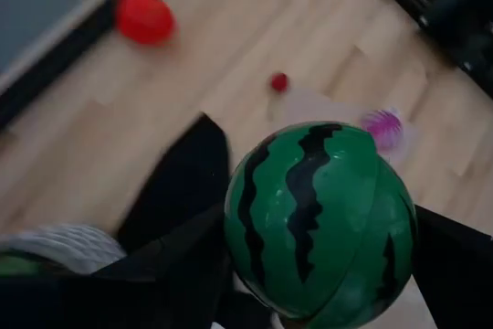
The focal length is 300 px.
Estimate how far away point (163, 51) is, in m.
0.37
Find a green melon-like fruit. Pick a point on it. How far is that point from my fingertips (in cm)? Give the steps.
Where the fingertips would meet: at (316, 219), depth: about 11.0 cm
Green melon-like fruit: at (319, 224), depth: about 7.5 cm
Ahead = object depth - fingertip depth = 7.5 - 11.0 = -3.5 cm
Right of the fingertips: about -0.2 cm
Down from the fingertips: about -0.5 cm
Straight-line distance = sqrt(ahead^2 + right^2 + down^2) = sqrt((-3.5)^2 + (-0.2)^2 + (-0.5)^2) = 3.5 cm
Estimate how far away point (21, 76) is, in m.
0.31
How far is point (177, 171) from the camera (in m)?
0.35
